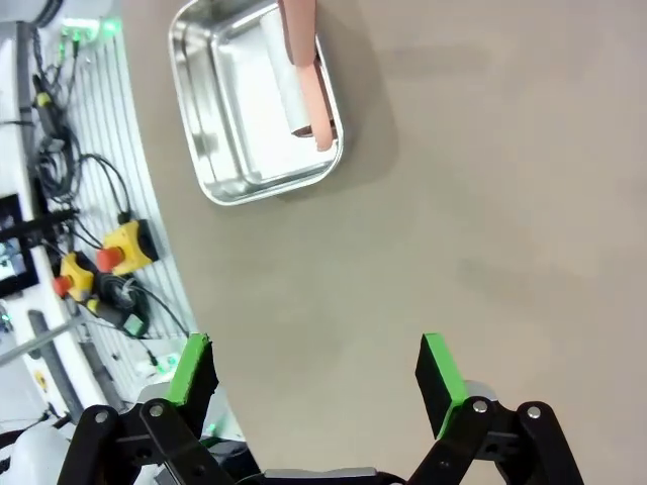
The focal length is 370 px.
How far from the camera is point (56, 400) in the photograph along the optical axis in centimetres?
96.2

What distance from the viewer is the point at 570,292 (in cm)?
25.5

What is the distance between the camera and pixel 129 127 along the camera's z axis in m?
0.55

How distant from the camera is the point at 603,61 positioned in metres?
0.20

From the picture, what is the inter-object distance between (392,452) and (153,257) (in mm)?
481

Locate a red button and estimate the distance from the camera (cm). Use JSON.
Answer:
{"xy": [108, 260], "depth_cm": 51.4}

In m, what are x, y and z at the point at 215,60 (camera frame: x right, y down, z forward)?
(-0.103, -0.179, 0.305)

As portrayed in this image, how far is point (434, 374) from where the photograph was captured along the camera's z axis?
0.11 metres

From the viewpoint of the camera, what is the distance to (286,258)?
13.29 inches

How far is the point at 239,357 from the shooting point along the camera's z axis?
1.290ft

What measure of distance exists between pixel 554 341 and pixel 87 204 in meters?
0.80

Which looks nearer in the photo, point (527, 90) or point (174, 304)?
point (527, 90)

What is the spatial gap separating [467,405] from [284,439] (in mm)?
381

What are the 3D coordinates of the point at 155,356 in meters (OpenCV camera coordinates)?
(-0.336, 0.212, 0.653)

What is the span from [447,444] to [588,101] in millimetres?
271

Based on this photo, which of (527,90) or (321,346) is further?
(321,346)

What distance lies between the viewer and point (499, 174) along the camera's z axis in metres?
0.26

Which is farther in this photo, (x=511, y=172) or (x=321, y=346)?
(x=321, y=346)
